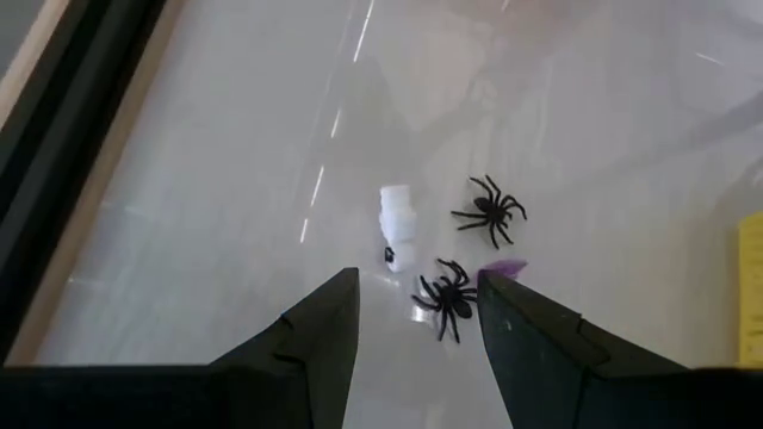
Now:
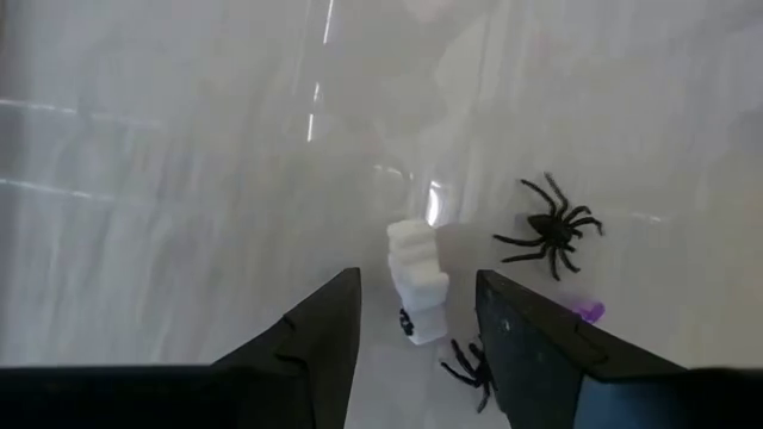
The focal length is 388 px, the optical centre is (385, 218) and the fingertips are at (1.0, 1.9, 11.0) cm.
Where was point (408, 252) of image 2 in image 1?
[392, 201]
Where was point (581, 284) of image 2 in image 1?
[512, 249]
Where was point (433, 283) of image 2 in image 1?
[407, 219]
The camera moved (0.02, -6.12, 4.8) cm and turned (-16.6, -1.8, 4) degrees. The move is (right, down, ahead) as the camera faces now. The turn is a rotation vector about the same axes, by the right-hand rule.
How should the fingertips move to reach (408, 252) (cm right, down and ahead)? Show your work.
Match in image 1: (392, 201)
Lens distortion: small
Corrected for the turn = (392, 201) rotated by (16.6, 1.8, -4) degrees = (400, 83)
Shift in y = 83 - 252 = -169 px
Pixels from centre = 83 - 218 = -135 px
Depth = (focal length · move down - pixels from centre · move ahead) / shift = (388 · (-6.12) - (-135) · 4.8) / (-169) = (-2374.56 - (-648)) / (-169) = -1726.56 / (-169) = 10.2 cm
Right of the camera = (x - centre x) · depth / focal length = (408 - 385) · 10.2 / 388 = 0.6 cm
Down from the camera = (y - centre y) · depth / focal length = (252 - 218) · 10.2 / 388 = 0.9 cm
Offset = (right, down, depth) - fingertips = (0.6, 0.9, 10.2) - (1.0, 1.9, 11.0) = (-0.4, -1.0, -0.8) cm
Between the fingers? maybe
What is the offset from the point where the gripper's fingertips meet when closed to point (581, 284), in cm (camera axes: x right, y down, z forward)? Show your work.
Match in image 1: (512, 249)
Lens distortion: small
Corrected for the turn = (512, 249) rotated by (16.6, 1.8, -4) degrees = (527, 125)
Shift in y = 125 - 284 = -159 px
Pixels from centre = 125 - 218 = -93 px
Depth = (focal length · move down - pixels from centre · move ahead) / shift = (388 · (-6.12) - (-93) · 4.8) / (-159) = (-2374.56 - (-446.4)) / (-159) = -1928.16 / (-159) = 12.1 cm
Right of the camera = (x - centre x) · depth / focal length = (581 - 385) · 12.1 / 388 = 6.1 cm
Down from the camera = (y - centre y) · depth / focal length = (284 - 218) · 12.1 / 388 = 2.1 cm
Offset = (right, down, depth) - fingertips = (6.1, 2.1, 12.1) - (1.0, 1.9, 11.0) = (5.1, 0.2, 1.1) cm
Between the fingers? no
